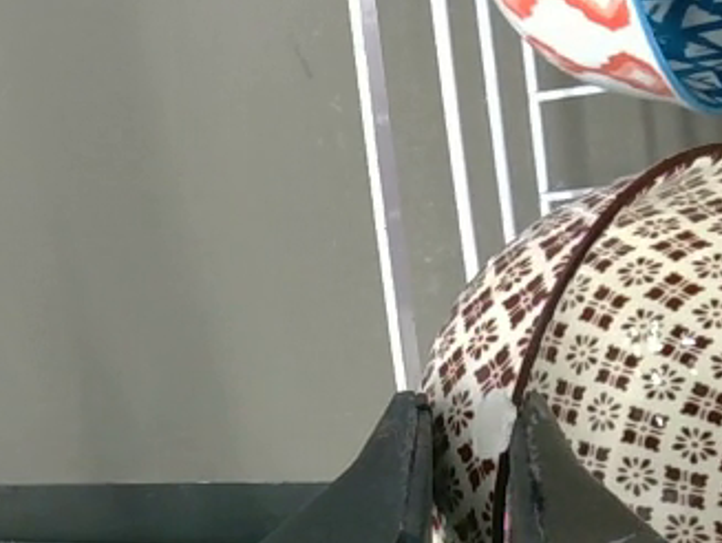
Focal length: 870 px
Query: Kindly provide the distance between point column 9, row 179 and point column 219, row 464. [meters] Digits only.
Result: 0.159
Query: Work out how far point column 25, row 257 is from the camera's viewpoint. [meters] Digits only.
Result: 0.412
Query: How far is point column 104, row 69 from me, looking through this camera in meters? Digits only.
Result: 0.379
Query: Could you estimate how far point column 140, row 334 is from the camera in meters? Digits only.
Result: 0.391
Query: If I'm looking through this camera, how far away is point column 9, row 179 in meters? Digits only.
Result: 0.410
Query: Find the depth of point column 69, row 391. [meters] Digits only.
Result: 0.413
